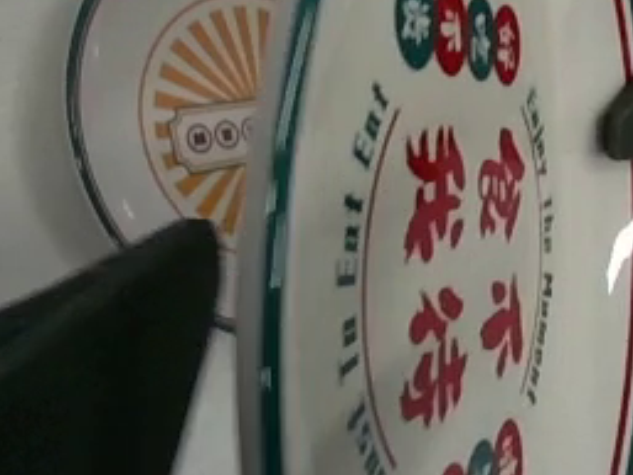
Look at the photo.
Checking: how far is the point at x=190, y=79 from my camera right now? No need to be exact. 43 cm
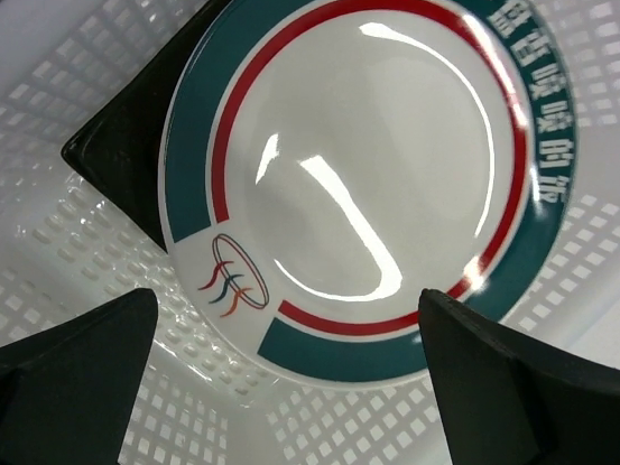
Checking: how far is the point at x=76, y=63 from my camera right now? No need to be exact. 15 cm
